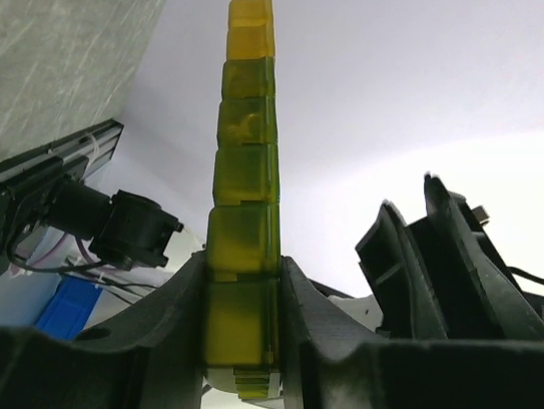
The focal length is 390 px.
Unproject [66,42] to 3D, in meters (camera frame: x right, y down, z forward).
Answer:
(-0.179, -0.141, 0.336)

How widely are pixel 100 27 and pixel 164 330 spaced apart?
41.3cm

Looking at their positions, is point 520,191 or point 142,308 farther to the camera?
point 520,191

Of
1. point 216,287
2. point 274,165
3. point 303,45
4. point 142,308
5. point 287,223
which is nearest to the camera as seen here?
point 142,308

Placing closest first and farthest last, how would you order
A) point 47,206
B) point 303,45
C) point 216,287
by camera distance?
point 216,287 → point 47,206 → point 303,45

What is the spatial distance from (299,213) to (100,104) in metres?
0.443

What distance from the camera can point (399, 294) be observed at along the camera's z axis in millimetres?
219

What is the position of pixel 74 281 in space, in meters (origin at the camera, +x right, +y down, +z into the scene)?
(-0.449, 0.175, 0.873)

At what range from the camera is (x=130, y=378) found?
0.173 ft

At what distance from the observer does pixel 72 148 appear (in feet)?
1.641

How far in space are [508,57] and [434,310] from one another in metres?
0.749

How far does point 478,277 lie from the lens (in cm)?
18.0

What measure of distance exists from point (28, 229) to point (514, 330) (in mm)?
441

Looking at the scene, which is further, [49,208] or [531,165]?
[531,165]

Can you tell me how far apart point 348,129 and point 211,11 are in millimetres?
326

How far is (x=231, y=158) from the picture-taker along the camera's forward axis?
14.3 centimetres

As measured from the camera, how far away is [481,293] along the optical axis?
0.186 m

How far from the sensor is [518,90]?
77.2cm

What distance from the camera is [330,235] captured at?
0.851 meters

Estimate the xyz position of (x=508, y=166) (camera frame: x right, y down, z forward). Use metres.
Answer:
(0.495, -0.078, 0.829)

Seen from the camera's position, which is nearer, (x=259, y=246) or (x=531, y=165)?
(x=259, y=246)

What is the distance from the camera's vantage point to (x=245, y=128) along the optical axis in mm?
151

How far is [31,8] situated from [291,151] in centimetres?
55.3
